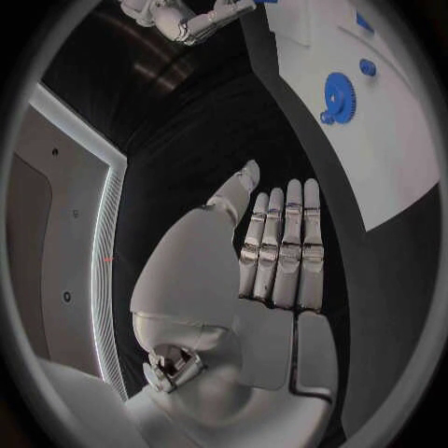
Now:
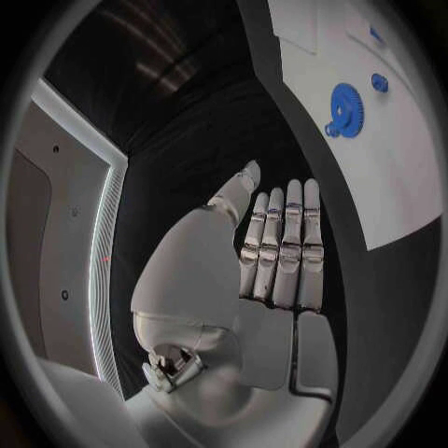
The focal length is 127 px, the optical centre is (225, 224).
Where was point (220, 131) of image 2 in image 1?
[219, 127]
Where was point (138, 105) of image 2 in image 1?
[136, 106]
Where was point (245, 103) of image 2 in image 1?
[242, 99]
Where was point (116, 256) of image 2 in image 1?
[117, 256]
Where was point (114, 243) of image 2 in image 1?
[115, 243]
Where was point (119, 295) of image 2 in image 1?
[121, 295]
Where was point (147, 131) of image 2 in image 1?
[146, 130]
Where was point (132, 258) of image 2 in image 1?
[133, 257]
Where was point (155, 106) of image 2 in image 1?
[153, 106]
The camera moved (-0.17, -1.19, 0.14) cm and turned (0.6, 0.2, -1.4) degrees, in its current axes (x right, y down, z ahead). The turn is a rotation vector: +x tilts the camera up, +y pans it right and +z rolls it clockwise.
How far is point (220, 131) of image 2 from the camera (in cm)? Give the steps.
Same point in image 1: (219, 127)
Lens distortion: too large to triangulate
Depth ≈ 83.0 cm
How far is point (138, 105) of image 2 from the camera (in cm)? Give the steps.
Same point in image 1: (136, 106)
Lens distortion: too large to triangulate
Depth ≈ 89.3 cm
